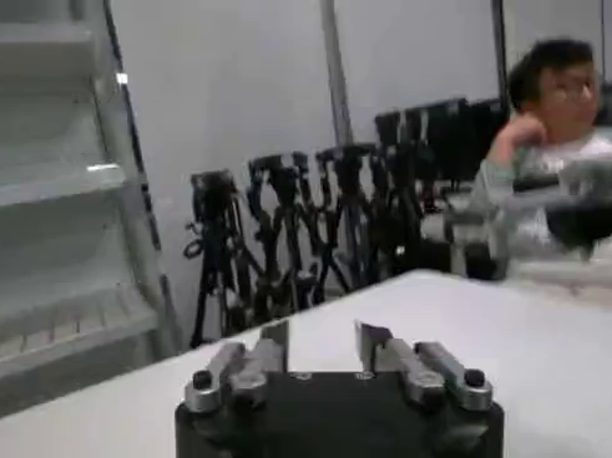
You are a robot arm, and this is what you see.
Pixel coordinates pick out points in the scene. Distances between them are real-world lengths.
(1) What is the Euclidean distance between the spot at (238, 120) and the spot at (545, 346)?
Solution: Approx. 146.6 cm.
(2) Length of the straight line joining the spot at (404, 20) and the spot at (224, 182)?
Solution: Approx. 159.4 cm.
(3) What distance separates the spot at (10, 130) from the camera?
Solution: Approx. 118.7 cm.
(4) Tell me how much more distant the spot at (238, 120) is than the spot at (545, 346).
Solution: Approx. 121.7 cm.
